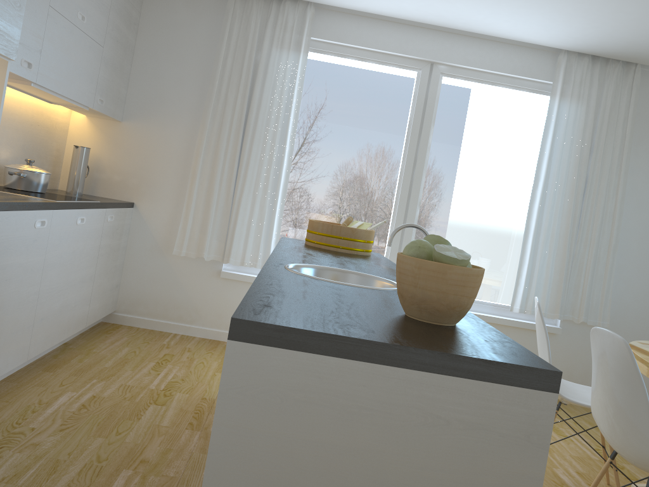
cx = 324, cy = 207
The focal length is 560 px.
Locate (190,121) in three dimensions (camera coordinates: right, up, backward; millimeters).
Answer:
(-1044, 675, -4370)

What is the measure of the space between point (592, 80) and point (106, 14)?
3.65 m

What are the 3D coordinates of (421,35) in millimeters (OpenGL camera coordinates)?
(764, 1362, -4436)

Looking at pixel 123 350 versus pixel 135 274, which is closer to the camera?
pixel 123 350

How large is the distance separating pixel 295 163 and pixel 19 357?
2.39 meters

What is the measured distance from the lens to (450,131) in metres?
4.55

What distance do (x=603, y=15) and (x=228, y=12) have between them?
8.67ft

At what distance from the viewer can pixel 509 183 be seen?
4569mm

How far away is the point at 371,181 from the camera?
178 inches

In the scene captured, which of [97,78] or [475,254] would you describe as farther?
[475,254]

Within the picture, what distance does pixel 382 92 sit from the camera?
14.8ft

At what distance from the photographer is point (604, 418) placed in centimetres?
213

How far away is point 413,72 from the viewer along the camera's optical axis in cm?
453

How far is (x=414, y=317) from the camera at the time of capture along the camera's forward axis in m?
1.28

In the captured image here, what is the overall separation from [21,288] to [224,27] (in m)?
2.47

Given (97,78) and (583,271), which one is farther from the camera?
(583,271)

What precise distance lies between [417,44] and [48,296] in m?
3.17

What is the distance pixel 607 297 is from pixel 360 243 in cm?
255

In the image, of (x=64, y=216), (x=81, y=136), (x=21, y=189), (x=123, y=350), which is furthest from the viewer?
(x=81, y=136)

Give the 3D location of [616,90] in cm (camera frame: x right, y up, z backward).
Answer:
(232, 93, -444)

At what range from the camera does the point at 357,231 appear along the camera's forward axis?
298cm

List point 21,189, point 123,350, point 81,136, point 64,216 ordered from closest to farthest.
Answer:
point 64,216 < point 21,189 < point 123,350 < point 81,136

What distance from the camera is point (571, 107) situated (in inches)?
174
